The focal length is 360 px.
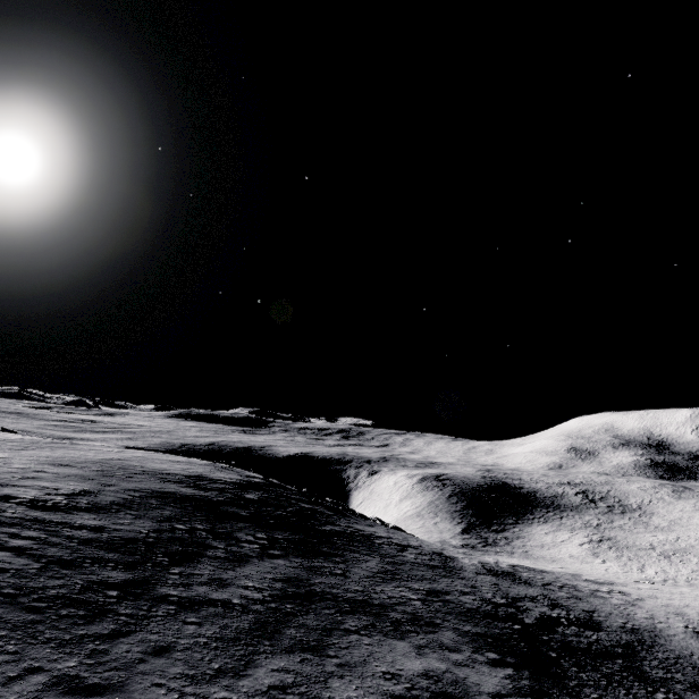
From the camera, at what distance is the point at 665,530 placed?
63383 millimetres

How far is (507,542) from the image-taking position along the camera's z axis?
59909mm

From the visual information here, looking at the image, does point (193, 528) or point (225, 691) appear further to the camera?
point (193, 528)

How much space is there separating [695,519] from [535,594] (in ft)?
243

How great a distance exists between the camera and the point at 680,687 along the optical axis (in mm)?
14480

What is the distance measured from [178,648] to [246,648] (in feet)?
5.84

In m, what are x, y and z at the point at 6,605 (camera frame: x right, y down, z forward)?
(-8.46, 6.38, 8.99)

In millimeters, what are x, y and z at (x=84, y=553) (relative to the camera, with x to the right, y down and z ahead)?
(-9056, 7058, 12462)

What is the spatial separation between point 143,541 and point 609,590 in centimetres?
3140

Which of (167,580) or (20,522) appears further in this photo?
(20,522)

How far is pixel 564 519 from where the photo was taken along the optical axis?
236 ft

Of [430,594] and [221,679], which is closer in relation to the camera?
[221,679]

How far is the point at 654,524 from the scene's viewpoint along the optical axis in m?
67.2

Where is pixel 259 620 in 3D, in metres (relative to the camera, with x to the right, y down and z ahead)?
(-2.83, 8.60, 11.36)

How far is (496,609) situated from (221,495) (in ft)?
55.6

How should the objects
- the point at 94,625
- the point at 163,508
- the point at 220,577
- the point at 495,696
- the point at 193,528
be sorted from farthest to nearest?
the point at 163,508, the point at 193,528, the point at 220,577, the point at 495,696, the point at 94,625

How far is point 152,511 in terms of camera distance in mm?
17997

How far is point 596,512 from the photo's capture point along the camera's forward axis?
75.8 meters

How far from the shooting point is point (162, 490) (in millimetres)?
21448

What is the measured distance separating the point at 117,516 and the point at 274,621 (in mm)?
9304

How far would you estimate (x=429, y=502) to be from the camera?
7840 centimetres

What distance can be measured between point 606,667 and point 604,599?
11.3 meters

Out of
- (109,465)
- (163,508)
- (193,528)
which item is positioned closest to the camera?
(193,528)
